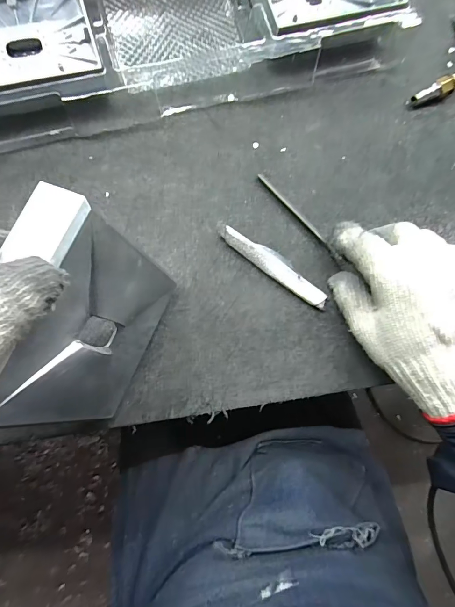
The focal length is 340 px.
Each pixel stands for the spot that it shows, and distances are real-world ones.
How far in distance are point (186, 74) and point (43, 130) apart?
152 mm

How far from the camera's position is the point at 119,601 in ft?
1.11

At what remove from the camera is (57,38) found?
12.92 inches

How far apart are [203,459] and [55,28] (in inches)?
18.52

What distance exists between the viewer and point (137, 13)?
0.35 m

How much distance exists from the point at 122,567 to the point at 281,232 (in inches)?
14.91

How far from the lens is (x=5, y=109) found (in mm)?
291

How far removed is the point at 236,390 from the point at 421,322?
15.8 cm

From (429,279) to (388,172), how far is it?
0.15 meters

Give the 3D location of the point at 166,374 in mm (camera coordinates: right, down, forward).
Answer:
(-54, 63, 299)

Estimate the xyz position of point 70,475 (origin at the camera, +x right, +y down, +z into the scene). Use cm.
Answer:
(-45.5, 49.8, 97.2)

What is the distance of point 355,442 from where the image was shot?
1.318 feet

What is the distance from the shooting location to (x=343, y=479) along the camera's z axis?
354 millimetres

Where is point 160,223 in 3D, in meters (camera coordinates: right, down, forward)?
(-0.064, -0.076, 0.320)

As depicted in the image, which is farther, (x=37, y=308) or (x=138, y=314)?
(x=138, y=314)

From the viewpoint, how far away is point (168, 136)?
332mm

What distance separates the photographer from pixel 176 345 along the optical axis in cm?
30.4

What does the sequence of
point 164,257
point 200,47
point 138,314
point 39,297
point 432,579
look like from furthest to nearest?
point 432,579, point 200,47, point 164,257, point 138,314, point 39,297

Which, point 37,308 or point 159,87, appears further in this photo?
point 159,87

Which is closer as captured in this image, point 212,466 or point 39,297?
point 39,297

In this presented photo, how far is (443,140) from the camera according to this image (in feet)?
1.17

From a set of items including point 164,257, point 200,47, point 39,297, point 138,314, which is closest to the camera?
point 39,297

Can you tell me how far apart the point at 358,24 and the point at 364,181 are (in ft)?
0.47
